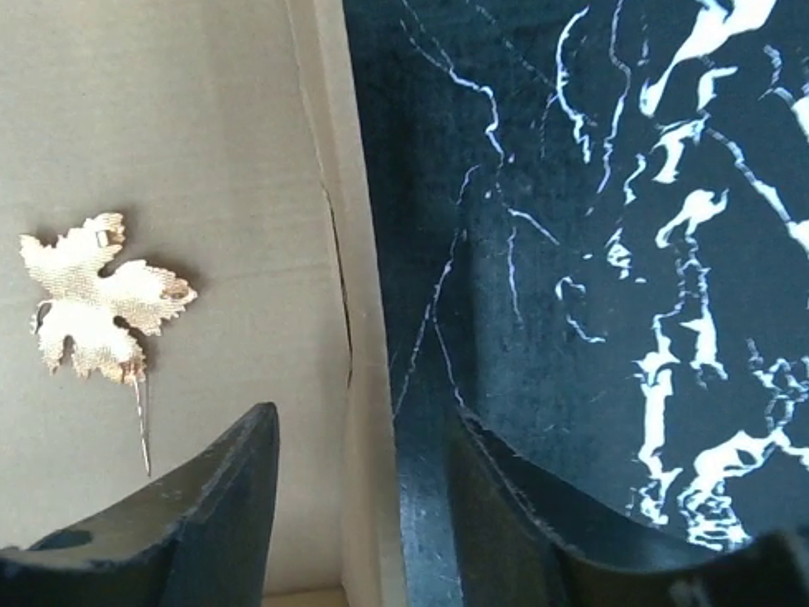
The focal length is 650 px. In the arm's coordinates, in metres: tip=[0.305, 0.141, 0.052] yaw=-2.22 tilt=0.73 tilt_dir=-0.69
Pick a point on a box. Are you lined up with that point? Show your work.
Box: pixel (32, 83)
Where the gripper would land if lowered vertically: (359, 422)
Offset right in the picture ≈ -0.084 m
Offset up in the picture ≈ 0.084 m
Picture right, in the arm's axes = (cos(yaw), sin(yaw)) = (cos(-2.22), sin(-2.22)) = (-0.605, -0.797)
Picture up, in the arm's axes = (-sin(yaw), cos(yaw)) = (0.797, -0.605)
Move = offset right · picture right + offset up · picture up = -0.084 · (-0.605, -0.797) + 0.084 · (0.797, -0.605) = (0.118, 0.016) m
Goal = tip + move = (0.305, 0.141) + (0.118, 0.016) = (0.423, 0.157) m
Distance to move = √(0.118² + 0.016²) = 0.119 m
Lined up (within 0.02 m)? 0.119 ≥ 0.02, so no
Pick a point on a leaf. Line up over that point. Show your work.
Leaf: pixel (141, 293)
Where the gripper would land if lowered vertically: (359, 422)
Offset right in the picture ≈ -0.059 m
Offset up in the picture ≈ 0.028 m
Picture right, in the arm's axes = (cos(yaw), sin(yaw)) = (cos(-2.22), sin(-2.22)) = (-0.605, -0.797)
Picture up, in the arm's axes = (-sin(yaw), cos(yaw)) = (0.797, -0.605)
Move = offset right · picture right + offset up · picture up = -0.059 · (-0.605, -0.797) + 0.028 · (0.797, -0.605) = (0.058, 0.030) m
Goal = tip + move = (0.305, 0.141) + (0.058, 0.030) = (0.363, 0.171) m
Distance to move = √(0.058² + 0.030²) = 0.065 m
Lined up to begin with (within 0.02 m)? 0.065 ≥ 0.02, so no
